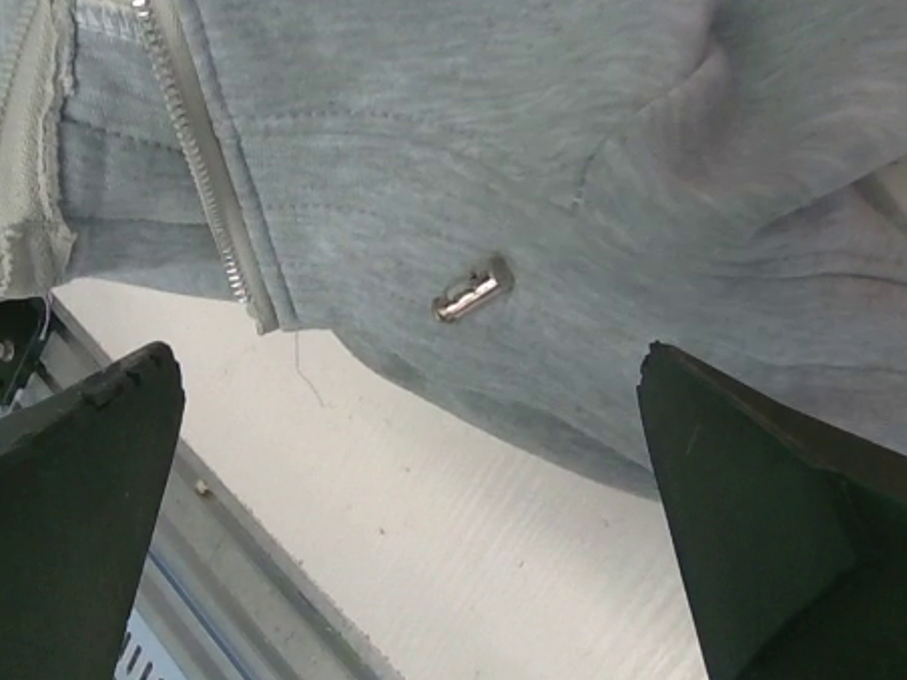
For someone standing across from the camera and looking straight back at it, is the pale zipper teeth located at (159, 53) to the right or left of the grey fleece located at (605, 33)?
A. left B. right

B.

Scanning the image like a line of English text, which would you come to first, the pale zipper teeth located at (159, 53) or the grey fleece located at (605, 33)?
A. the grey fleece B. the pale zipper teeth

B.

